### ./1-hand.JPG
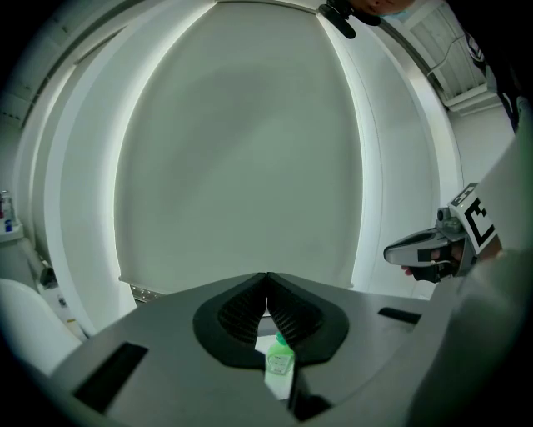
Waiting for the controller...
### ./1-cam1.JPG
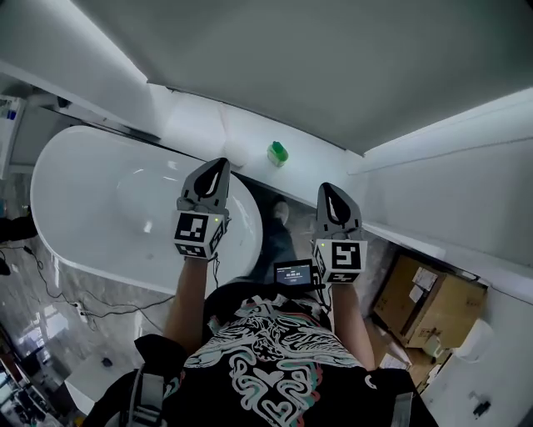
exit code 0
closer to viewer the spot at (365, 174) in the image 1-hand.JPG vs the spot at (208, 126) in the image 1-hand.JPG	The spot at (208, 126) in the image 1-hand.JPG
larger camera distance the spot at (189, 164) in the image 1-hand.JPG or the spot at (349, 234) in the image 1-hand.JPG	The spot at (349, 234) in the image 1-hand.JPG
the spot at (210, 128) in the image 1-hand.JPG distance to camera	26.9 cm
